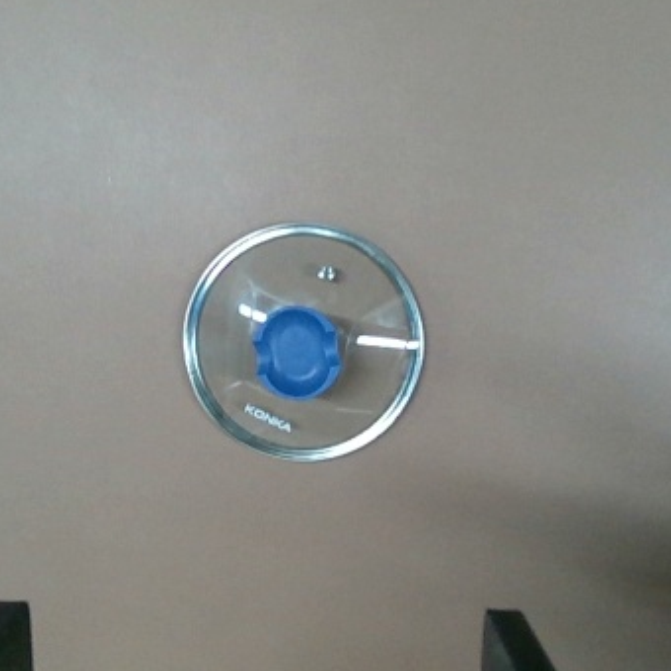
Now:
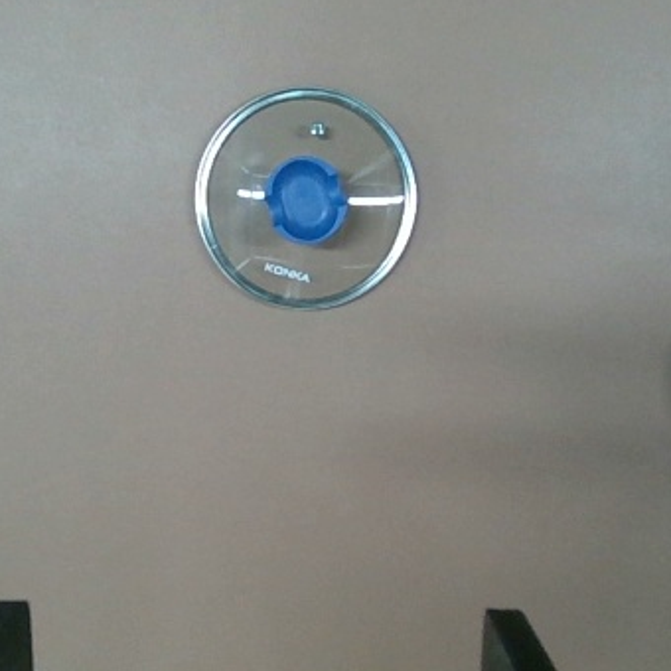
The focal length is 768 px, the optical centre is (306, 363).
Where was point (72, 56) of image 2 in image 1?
[82, 149]
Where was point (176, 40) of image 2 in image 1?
[194, 151]
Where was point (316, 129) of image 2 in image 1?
[325, 272]
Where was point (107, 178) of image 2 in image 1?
[96, 281]
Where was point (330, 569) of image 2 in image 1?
out of view
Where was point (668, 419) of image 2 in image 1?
[661, 647]
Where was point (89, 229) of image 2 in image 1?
[68, 331]
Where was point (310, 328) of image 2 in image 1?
[284, 477]
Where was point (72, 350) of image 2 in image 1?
[28, 452]
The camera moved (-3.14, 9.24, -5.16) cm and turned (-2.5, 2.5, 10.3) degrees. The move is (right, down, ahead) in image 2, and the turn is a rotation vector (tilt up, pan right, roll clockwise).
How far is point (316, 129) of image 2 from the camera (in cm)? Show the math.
In image 1: (325, 272)
Lens distortion: small
Corrected for the turn = (325, 272) rotated by (2.5, -2.5, -10.3) degrees = (272, 239)
Parallax in y = 239 − 129 = 110 px
Pixels from centre = 239 − 363 = -124 px
Depth = (focal length × move down − pixels from centre × move ahead) ÷ parallax = (768 × 9.24 − (-124) × (-5.16)) ÷ 110 = (7096.32 − 639.84) ÷ 110 = 6456.48 ÷ 110 = 58.7 cm
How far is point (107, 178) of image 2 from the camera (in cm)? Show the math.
In image 1: (96, 281)
Lens distortion: small
Corrected for the turn = (96, 281) rotated by (2.5, -2.5, -10.3) degrees = (44, 288)
Parallax in y = 288 − 178 = 110 px
Pixels from centre = 288 − 363 = -75 px
Depth = (focal length × move down − pixels from centre × move ahead) ÷ parallax = (768 × 9.24 − (-75) × (-5.16)) ÷ 110 = (7096.32 − 387) ÷ 110 = 6709.32 ÷ 110 = 61.0 cm
